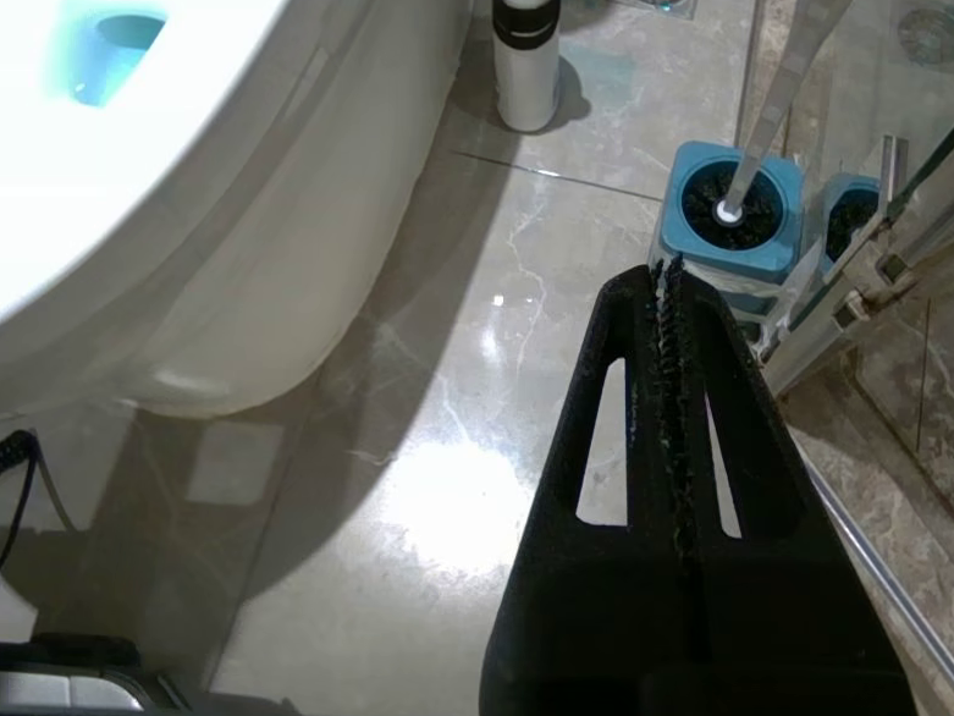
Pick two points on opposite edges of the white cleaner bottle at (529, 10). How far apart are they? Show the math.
Real span ≈ 5.9 cm
Opposite edges: (491, 9), (560, 12)
Span in pixels = √((560 − 491)² + (12 − 9)²) = 69 px
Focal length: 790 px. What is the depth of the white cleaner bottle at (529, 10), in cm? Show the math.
Distance = focal length × real span ÷ span in pixels = 790 × 5.9 ÷ 69 = 67.6 cm
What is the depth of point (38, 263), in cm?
30.4
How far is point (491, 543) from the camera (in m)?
0.674
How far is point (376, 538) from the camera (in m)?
0.669
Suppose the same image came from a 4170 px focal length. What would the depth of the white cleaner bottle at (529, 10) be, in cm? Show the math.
Distance = focal length × real span ÷ span in pixels = 4170 × 5.9 ÷ 69 = 356.6 cm
